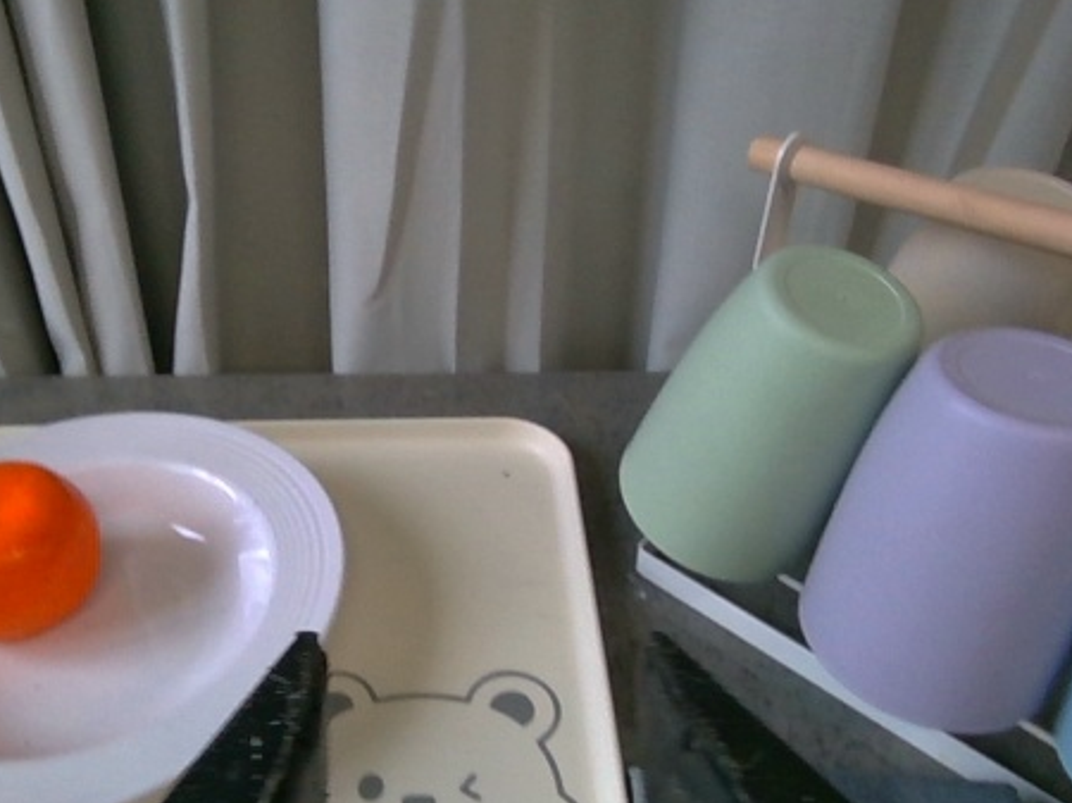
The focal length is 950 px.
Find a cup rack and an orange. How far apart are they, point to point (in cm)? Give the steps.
Cup rack: at (1016, 758), depth ≈ 32.4 cm
Orange: at (1, 549), depth ≈ 36.3 cm
Gap in the image plane ≈ 37.2 cm
Depth gap = 36.3 − 32.4 = 3.9 cm
Total distance = √(gap in the image plane² + depth gap²) = √(37.2² + 3.9²) = 37.4 cm
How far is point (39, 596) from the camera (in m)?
0.374
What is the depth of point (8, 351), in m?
0.566
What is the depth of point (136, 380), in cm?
57.1
